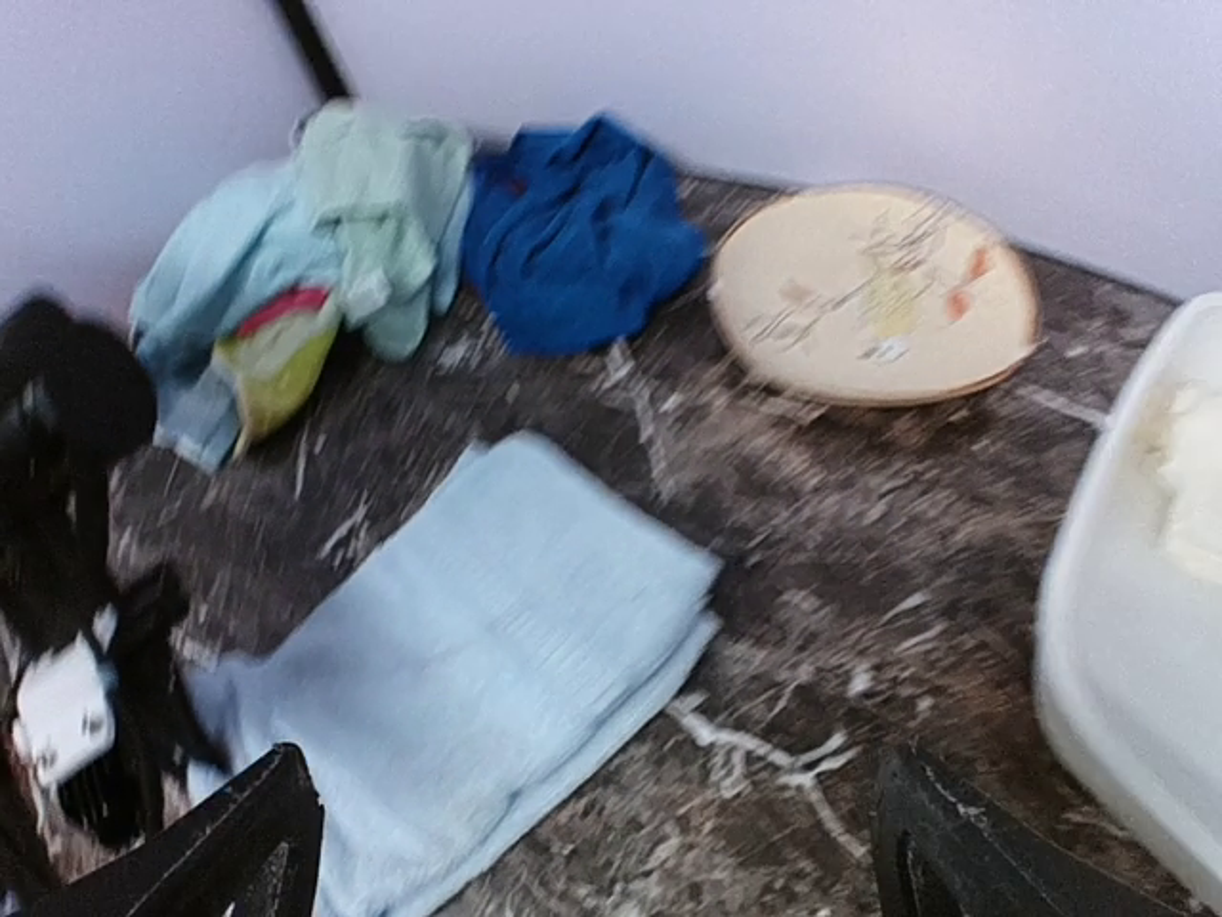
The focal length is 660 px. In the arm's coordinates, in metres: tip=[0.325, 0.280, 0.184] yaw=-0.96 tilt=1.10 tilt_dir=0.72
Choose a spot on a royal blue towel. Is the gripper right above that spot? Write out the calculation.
Royal blue towel: pixel (579, 239)
Spot straight below the gripper: (693, 843)
Offset right in the picture ≈ -0.039 m
Offset up in the picture ≈ 0.341 m
Picture right, in the arm's axes = (cos(yaw), sin(yaw)) = (cos(-0.96), sin(-0.96)) = (0.574, -0.819)
Picture up, in the arm's axes = (-sin(yaw), cos(yaw)) = (0.819, 0.574)
Move = offset right * picture right + offset up * picture up = -0.039 * (0.574, -0.819) + 0.341 * (0.819, 0.574) = (0.257, 0.228) m
Target = tip + move = (0.325, 0.280) + (0.257, 0.228) = (0.582, 0.508) m
Distance to move = sqrt(0.257^2 + 0.228^2) = 0.344 m
Lined up (within 0.02 m)? 0.344 >= 0.02, so no
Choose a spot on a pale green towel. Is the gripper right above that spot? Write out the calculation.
Pale green towel: pixel (384, 180)
Spot straight below the gripper: (693, 843)
Offset right in the picture ≈ -0.168 m
Offset up in the picture ≈ 0.393 m
Picture right, in the arm's axes = (cos(yaw), sin(yaw)) = (cos(-0.96), sin(-0.96)) = (0.574, -0.819)
Picture up, in the arm's axes = (-sin(yaw), cos(yaw)) = (0.819, 0.574)
Move = offset right * picture right + offset up * picture up = -0.168 * (0.574, -0.819) + 0.393 * (0.819, 0.574) = (0.225, 0.363) m
Target = tip + move = (0.325, 0.280) + (0.225, 0.363) = (0.550, 0.643) m
Distance to move = sqrt(0.225^2 + 0.363^2) = 0.427 m
Lined up (within 0.02 m)? 0.427 >= 0.02, so no
